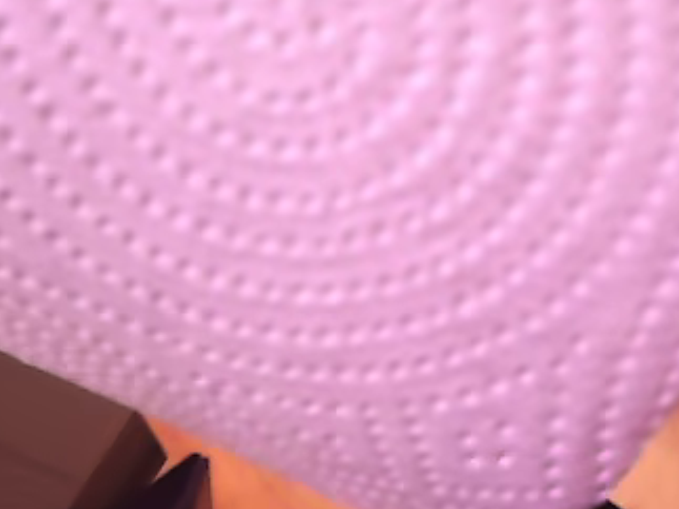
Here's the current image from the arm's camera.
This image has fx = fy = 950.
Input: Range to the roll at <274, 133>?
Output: I'd say 0.089 metres.
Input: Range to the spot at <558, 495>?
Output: I'd say 0.105 metres.
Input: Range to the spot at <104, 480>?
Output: I'd say 2.531 metres.
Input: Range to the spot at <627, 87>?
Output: I'd say 0.086 metres.
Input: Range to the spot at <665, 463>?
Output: I'd say 0.358 metres.
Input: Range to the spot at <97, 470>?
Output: I'd say 2.524 metres.
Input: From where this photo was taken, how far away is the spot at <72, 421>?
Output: That's 2.482 metres.
